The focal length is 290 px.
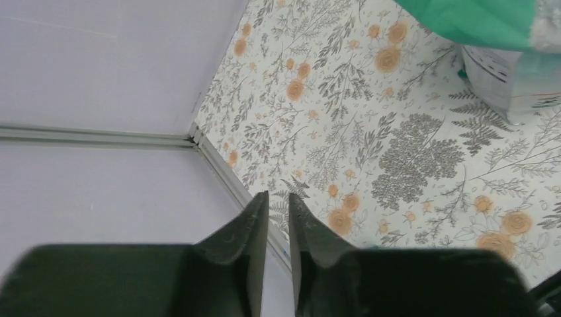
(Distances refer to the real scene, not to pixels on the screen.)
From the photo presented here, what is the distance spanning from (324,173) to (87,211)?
0.430 m

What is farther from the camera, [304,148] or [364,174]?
[304,148]

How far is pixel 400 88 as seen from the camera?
1.426ft

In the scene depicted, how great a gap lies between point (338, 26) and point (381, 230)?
0.357m

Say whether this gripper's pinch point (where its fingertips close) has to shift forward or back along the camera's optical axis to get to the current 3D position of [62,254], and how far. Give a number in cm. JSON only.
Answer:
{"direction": "back", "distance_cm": 11.6}

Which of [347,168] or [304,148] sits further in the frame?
[304,148]

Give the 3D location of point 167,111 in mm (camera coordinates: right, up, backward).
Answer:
(-293, 129, -724)

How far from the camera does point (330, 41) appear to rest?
1.679ft

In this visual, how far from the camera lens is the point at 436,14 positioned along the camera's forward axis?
0.507 feet

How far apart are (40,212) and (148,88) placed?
0.332m

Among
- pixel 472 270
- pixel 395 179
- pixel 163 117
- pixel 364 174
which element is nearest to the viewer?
pixel 472 270

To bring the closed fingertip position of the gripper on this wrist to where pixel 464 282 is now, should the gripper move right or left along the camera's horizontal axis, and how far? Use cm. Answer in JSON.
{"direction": "right", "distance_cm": 2.2}

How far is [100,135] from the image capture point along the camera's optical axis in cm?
64.2

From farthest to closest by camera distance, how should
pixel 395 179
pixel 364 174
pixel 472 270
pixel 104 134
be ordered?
1. pixel 104 134
2. pixel 364 174
3. pixel 395 179
4. pixel 472 270

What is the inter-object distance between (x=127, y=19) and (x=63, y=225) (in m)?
0.389

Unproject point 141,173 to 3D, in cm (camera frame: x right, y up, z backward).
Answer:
(-32.1, -2.7, -64.6)

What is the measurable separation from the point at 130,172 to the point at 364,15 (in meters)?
0.568

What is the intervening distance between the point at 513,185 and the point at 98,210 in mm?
647

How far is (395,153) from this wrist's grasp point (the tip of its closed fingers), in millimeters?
343

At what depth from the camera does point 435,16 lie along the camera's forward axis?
15.5cm

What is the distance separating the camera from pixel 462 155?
38.3cm

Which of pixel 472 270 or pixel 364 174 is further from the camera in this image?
pixel 364 174

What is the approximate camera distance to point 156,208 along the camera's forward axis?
0.591 meters

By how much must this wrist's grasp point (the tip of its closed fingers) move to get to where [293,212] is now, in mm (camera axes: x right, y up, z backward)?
(7, -1, 38)

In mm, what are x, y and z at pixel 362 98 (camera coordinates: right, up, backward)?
(134, 106, -474)

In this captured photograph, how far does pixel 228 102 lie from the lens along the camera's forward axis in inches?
27.11

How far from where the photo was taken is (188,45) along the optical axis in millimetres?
645
